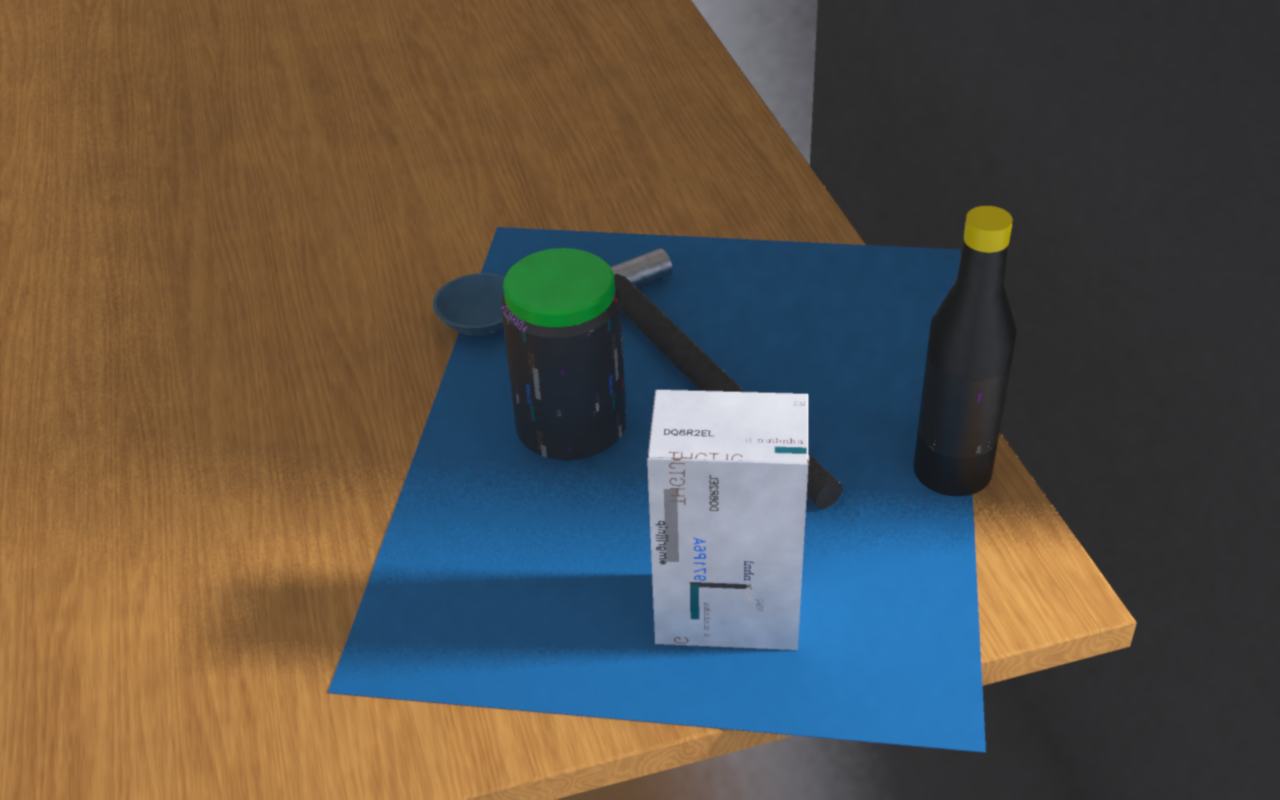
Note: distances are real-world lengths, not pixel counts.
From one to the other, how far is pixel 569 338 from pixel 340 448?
232 mm

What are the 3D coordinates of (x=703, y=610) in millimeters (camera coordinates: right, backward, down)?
(42, -980, 141)

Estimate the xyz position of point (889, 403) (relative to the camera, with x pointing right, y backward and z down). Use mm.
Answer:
(202, -1187, 3)

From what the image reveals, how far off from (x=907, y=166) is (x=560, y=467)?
100.1 centimetres

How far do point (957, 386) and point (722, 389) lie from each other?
208 mm

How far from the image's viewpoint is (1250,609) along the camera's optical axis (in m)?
1.40

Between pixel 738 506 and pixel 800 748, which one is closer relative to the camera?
pixel 738 506

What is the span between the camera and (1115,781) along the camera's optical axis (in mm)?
1755

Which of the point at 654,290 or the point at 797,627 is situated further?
the point at 654,290

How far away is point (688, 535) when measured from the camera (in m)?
0.93

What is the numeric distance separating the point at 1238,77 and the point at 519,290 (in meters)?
0.66

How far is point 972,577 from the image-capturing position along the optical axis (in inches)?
41.08

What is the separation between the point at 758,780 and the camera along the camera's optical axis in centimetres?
188.7

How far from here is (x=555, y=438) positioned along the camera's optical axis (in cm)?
112.7

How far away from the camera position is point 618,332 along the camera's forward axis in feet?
3.60

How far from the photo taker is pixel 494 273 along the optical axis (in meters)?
1.34

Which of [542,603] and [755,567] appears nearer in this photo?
[755,567]
